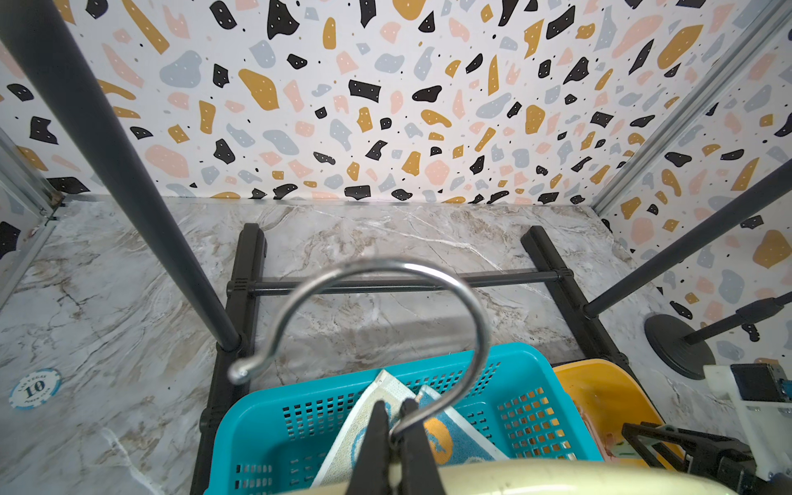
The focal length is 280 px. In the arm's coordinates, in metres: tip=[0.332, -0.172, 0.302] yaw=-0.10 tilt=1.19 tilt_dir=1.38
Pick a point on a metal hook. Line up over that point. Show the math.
Metal hook: at (449, 399)
Going straight down, the gripper lands at: (337, 483)
Error right in the image ≈ 0.016 m
Error up in the image ≈ 0.002 m
Image right, in the arm's axes = (cos(yaw), sin(yaw)) = (cos(-0.10), sin(-0.10)) = (0.995, -0.100)
Image up, in the arm's axes = (-sin(yaw), cos(yaw)) = (0.100, 0.995)
Move = error right × image right + error up × image up = 0.016 × (0.995, -0.100) + 0.002 × (0.100, 0.995) = (0.016, 0.000) m
Target = tip + move = (0.332, -0.172) + (0.016, 0.000) = (0.348, -0.172) m
Length of the move = √(0.016² + 0.000²) = 0.016 m
Lined up before the move (within 0.02 m)? 0.016 < 0.02, so yes
